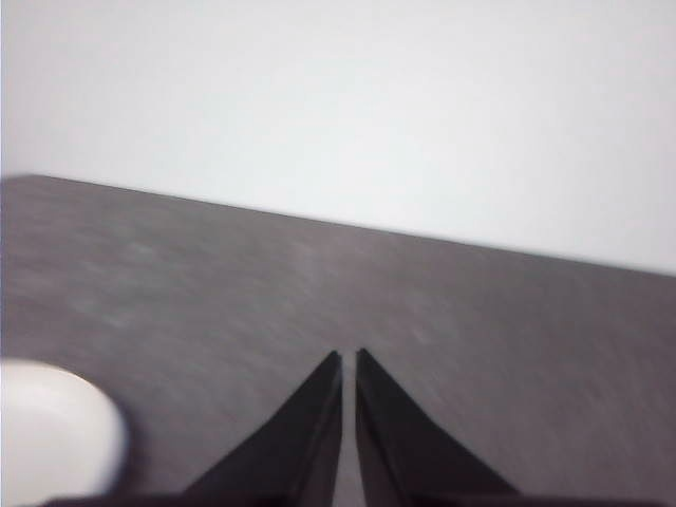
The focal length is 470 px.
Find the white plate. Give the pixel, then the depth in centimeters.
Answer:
[49,429], 36.0 centimeters

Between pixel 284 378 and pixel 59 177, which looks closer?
pixel 284 378

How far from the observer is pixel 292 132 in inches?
29.22

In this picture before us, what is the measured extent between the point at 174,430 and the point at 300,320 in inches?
7.27

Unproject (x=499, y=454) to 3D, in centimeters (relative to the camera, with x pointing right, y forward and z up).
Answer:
(12.3, 38.5, -16.3)

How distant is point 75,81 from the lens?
816 mm

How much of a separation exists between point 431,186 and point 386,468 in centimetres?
66.0

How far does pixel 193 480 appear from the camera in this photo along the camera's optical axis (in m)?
0.344

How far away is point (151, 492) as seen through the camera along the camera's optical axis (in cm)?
33.2

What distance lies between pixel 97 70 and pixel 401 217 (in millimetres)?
558

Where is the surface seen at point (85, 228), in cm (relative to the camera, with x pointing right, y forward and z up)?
(-39.1, 71.6, 3.5)

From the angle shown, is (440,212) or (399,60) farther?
(440,212)

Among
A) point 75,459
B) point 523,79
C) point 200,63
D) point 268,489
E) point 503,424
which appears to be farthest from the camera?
point 200,63

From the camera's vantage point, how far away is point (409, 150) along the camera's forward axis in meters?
0.701

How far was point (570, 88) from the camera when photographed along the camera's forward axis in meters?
0.609

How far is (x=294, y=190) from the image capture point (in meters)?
0.785

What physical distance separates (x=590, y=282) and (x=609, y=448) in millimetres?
301

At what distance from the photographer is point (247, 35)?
2.282 feet
